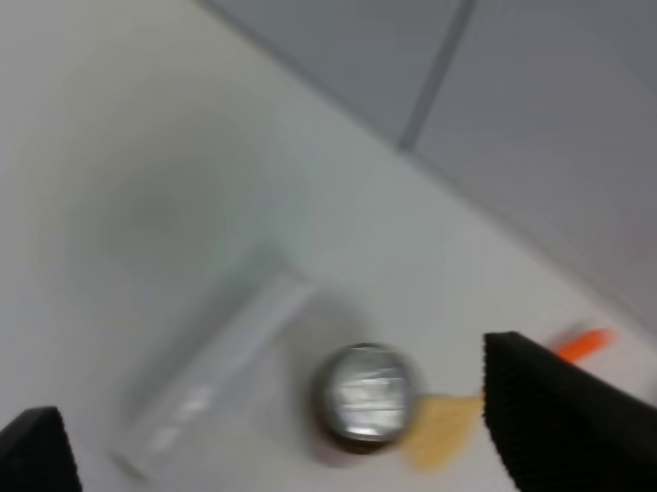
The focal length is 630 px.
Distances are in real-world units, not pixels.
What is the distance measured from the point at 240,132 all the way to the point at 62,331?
0.22m

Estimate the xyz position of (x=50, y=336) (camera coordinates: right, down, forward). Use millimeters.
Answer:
(-197, 64, 451)

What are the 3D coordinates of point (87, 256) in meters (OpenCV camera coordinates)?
(-0.183, 0.008, 0.479)

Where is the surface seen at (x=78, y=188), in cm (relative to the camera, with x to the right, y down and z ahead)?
(-19.8, -4.5, 50.1)

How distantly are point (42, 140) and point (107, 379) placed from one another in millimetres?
207

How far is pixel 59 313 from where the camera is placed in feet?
1.50

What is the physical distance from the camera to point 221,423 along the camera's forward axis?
0.44 metres

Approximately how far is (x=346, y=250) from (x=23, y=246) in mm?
246

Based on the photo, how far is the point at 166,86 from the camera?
554mm

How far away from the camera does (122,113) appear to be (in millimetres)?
536

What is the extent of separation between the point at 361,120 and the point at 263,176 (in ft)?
0.36

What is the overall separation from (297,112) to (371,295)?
0.18m

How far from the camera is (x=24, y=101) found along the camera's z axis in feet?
1.73

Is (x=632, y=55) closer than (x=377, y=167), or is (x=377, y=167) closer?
(x=632, y=55)

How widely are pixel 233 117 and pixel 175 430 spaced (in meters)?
0.27

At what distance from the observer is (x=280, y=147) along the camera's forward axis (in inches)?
21.46

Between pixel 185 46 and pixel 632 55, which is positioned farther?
pixel 185 46

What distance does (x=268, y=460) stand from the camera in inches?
17.21

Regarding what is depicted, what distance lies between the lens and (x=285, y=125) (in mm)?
556

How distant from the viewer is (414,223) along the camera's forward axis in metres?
0.53

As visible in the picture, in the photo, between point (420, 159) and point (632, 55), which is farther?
point (420, 159)
